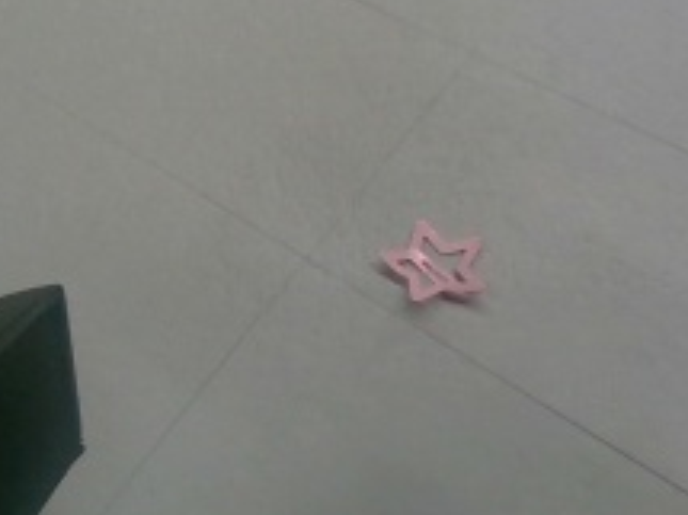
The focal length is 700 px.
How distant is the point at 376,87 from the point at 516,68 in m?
0.047

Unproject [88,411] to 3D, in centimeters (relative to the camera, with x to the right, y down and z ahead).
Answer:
(-6.8, 4.1, 18.4)

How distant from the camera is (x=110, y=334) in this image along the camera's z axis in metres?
0.194

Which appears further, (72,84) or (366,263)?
(72,84)

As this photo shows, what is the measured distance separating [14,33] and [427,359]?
7.38 inches

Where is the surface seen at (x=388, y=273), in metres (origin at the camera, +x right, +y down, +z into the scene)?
(0.013, 0.005, 0.197)

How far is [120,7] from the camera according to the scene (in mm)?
252

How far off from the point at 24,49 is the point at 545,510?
8.83 inches

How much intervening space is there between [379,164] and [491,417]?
83 millimetres

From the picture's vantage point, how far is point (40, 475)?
0.266ft

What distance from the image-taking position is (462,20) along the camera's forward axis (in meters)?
0.240

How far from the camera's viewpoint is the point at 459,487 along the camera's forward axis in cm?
17.0

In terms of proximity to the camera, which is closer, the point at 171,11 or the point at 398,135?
the point at 398,135

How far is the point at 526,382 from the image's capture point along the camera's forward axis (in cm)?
18.1

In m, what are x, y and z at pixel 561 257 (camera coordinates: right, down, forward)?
(0.062, 0.000, 0.197)

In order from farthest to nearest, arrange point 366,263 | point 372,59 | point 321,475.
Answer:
point 372,59, point 366,263, point 321,475

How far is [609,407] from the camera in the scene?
0.580 feet

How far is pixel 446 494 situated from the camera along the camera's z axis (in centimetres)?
16.9

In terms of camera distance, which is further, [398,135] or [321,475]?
[398,135]

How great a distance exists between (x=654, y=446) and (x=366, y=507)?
0.073 m

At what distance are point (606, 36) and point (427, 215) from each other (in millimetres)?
93

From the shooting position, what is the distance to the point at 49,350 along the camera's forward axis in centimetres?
8.4

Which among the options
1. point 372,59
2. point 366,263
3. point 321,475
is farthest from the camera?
point 372,59
